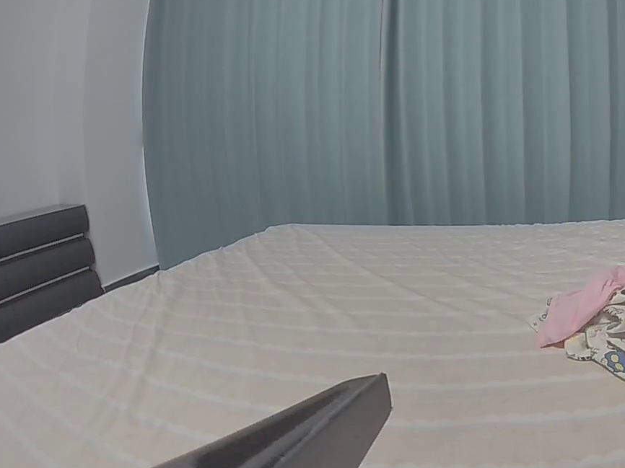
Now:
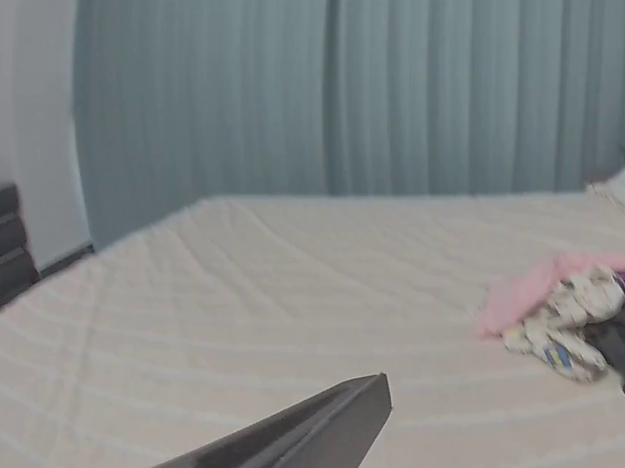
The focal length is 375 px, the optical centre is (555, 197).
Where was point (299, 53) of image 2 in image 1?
[361, 91]
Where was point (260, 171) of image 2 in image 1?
[324, 202]
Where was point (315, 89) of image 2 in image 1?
[377, 125]
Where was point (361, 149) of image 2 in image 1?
[421, 182]
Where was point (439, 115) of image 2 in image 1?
[496, 147]
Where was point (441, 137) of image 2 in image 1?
[497, 169]
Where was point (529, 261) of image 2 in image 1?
[587, 279]
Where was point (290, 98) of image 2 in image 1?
[353, 134]
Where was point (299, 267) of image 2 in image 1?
[365, 285]
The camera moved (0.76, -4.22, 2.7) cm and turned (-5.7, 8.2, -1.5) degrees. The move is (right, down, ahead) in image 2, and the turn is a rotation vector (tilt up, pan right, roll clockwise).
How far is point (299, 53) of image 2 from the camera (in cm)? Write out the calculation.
In image 1: (361, 91)
Lens distortion: too large to triangulate
Depth ≈ 144.7 cm
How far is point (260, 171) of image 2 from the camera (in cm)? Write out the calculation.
In image 1: (324, 202)
Lens distortion: too large to triangulate
Depth ≈ 152.7 cm
